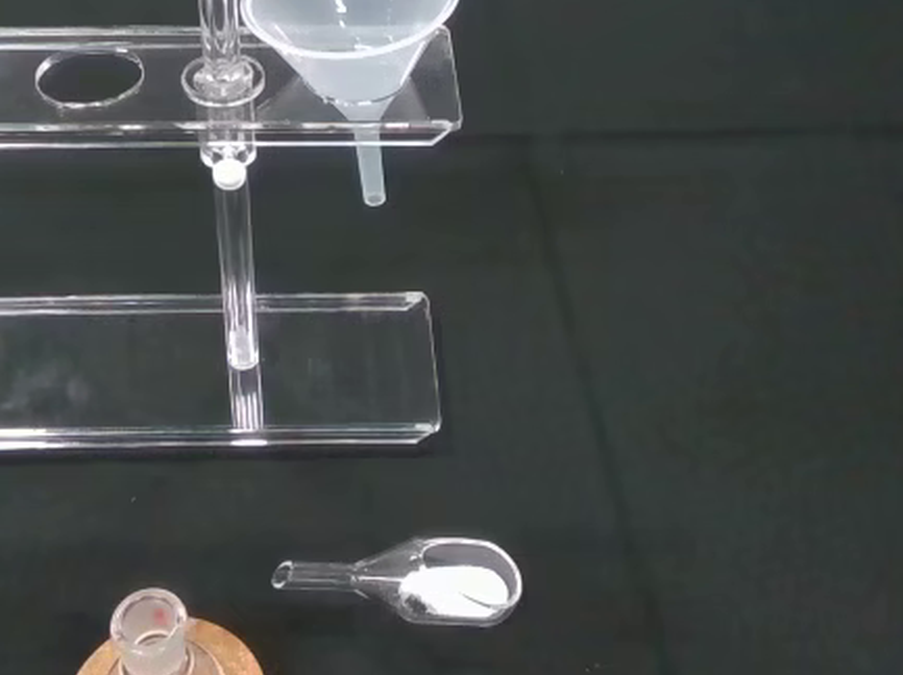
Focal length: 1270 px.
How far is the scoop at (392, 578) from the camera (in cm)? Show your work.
True size ≈ 10.8 cm
Opposite edges: (274, 574), (522, 583)
Size in the image = √((522 − 274)² + (583 − 574)²) = 248 px
Depth = focal length × true size / size in the image = 1270 × 10.8 / 248 = 55.3 cm
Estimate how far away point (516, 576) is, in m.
0.56
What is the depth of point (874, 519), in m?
0.59
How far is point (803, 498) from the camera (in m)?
0.60
